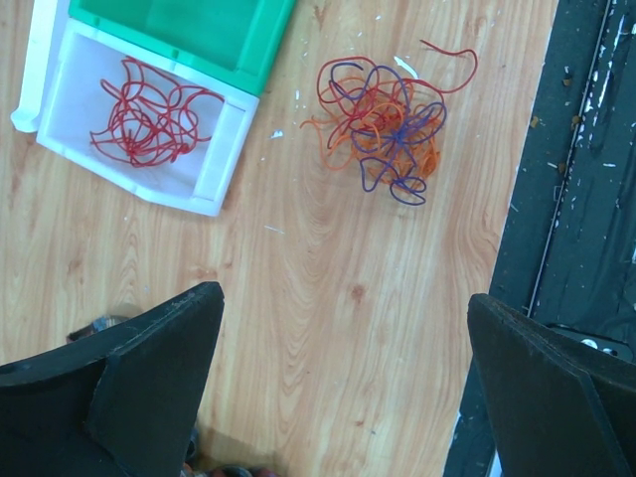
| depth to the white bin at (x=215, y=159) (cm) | 40.4 |
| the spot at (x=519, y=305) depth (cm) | 36.5 |
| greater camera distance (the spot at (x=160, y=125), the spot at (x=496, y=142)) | spot at (x=160, y=125) |
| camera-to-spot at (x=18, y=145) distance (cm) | 54.4 |
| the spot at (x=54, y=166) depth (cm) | 52.8 |
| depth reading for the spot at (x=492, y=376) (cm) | 11.8 |
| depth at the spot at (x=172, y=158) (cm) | 46.0 |
